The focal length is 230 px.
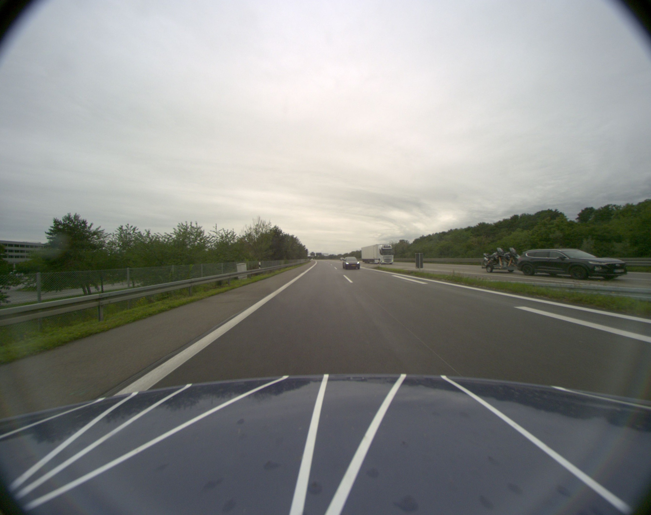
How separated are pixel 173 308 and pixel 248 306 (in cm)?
248

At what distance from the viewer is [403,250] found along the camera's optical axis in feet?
218

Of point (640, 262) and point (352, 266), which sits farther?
point (352, 266)

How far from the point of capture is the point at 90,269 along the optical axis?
100 ft

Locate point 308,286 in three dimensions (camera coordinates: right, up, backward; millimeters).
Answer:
(-1113, -1556, -13749)

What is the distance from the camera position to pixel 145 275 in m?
21.1

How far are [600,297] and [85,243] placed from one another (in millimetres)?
44271

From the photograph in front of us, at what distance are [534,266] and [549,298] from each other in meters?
8.96

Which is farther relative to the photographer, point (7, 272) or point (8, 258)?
point (8, 258)

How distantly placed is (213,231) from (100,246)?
13.8m

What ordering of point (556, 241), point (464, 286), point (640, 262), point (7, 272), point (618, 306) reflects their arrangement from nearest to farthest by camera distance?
point (618, 306)
point (464, 286)
point (640, 262)
point (556, 241)
point (7, 272)

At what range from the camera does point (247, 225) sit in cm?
3199

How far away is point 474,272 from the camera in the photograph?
62.8 ft

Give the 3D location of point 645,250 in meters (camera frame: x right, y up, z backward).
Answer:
(23.42, 0.70, -16.81)

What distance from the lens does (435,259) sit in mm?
40360

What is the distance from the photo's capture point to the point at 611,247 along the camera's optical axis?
19.3 meters

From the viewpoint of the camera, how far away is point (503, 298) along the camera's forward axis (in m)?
8.23

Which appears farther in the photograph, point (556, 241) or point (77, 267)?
point (77, 267)

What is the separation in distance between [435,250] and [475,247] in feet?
28.1

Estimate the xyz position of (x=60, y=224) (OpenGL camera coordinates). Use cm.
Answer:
(-3273, 436, -2808)

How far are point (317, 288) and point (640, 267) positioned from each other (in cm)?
2184

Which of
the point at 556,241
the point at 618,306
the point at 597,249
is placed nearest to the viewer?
the point at 618,306

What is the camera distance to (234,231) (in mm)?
39738
